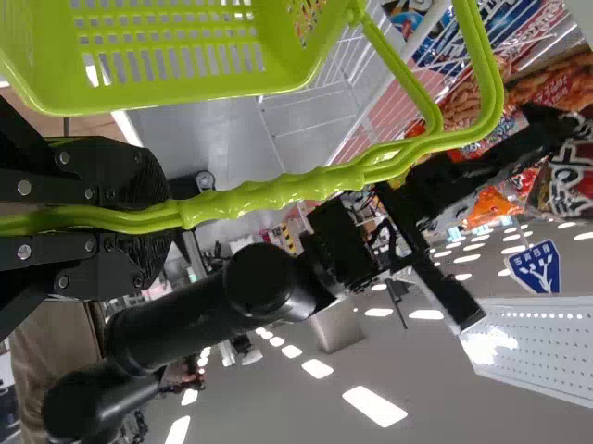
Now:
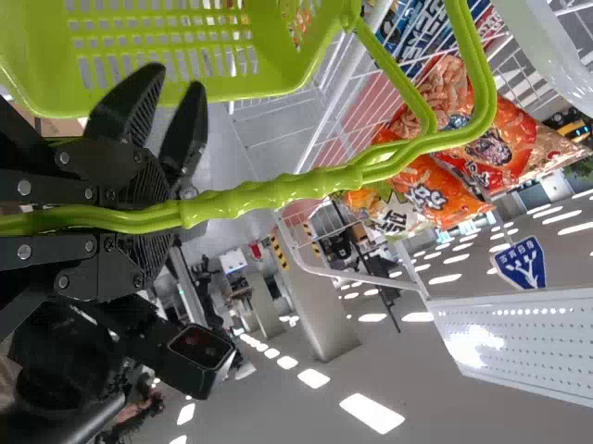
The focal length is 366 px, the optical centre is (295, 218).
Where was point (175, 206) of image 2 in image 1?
moved
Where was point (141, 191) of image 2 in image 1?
on the gripper
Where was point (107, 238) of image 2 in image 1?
on the gripper
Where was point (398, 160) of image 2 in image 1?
moved
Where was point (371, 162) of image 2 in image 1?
moved
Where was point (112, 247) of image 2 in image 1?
on the gripper
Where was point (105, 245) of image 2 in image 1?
on the gripper
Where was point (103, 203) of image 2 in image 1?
on the gripper
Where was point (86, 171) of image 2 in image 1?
on the gripper
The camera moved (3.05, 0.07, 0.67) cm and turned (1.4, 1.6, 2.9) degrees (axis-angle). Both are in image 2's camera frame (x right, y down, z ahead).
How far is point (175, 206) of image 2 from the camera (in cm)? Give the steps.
Match in image 1: it moved, so can't triangulate
Estimated depth: about 14.8 cm
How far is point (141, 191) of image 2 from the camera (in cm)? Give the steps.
Match in image 1: it moves with the camera, so can't triangulate
Estimated depth: about 15.8 cm
